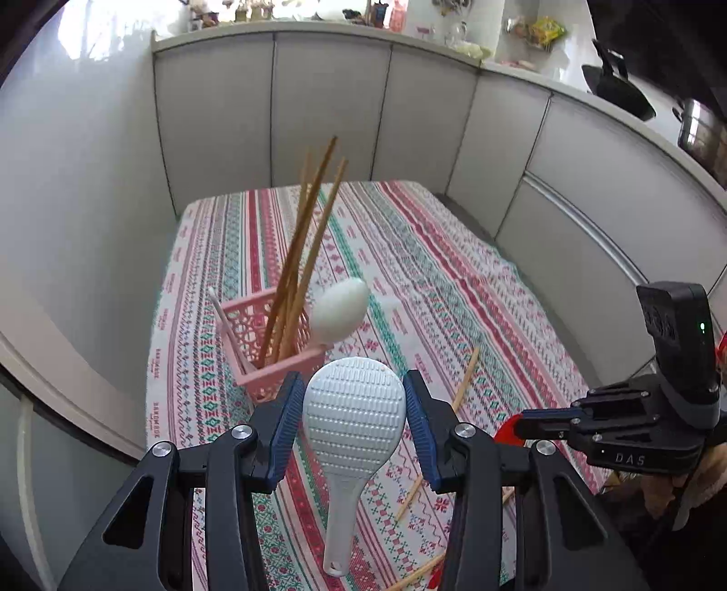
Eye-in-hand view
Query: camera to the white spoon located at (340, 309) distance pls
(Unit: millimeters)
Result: 192mm
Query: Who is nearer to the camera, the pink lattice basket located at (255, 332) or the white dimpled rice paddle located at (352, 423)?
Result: the white dimpled rice paddle
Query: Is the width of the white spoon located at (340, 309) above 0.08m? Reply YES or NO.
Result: NO
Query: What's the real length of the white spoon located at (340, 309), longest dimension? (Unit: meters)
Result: 0.058m
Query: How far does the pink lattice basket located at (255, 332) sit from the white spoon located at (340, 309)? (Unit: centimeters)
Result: 11.0cm
